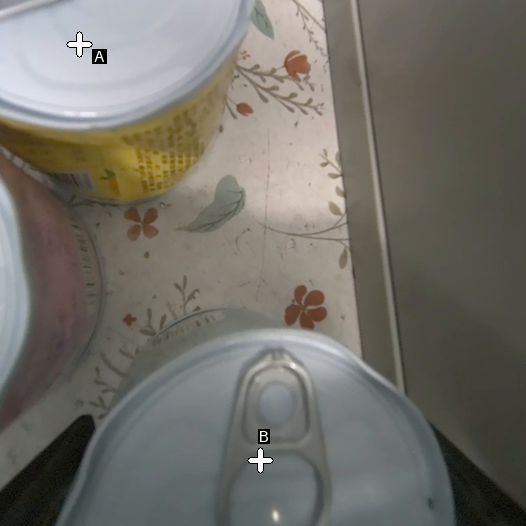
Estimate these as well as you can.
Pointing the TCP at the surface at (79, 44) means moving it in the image up.
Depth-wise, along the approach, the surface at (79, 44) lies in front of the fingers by 12 mm.
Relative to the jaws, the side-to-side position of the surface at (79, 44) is 31 mm to the left.
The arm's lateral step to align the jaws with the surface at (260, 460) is 3 mm to the right.
